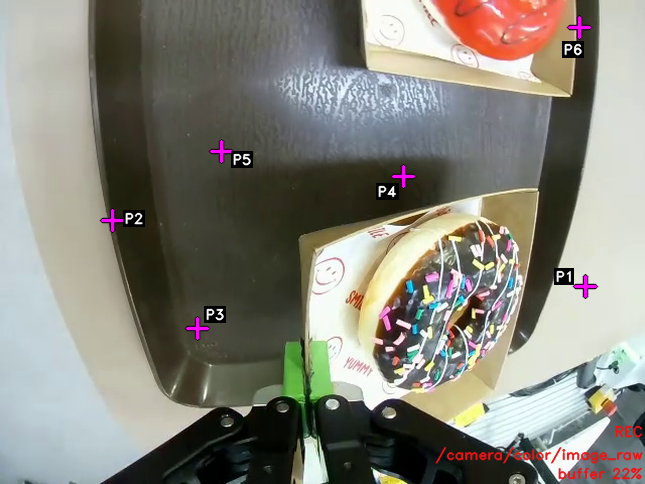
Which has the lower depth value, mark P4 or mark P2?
mark P2
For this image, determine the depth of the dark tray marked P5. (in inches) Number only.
7
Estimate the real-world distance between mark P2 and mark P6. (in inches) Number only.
12
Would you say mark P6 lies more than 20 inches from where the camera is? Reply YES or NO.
NO.
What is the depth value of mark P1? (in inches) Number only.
12
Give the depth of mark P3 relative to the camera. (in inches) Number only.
9
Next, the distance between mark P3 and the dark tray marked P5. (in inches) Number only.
5
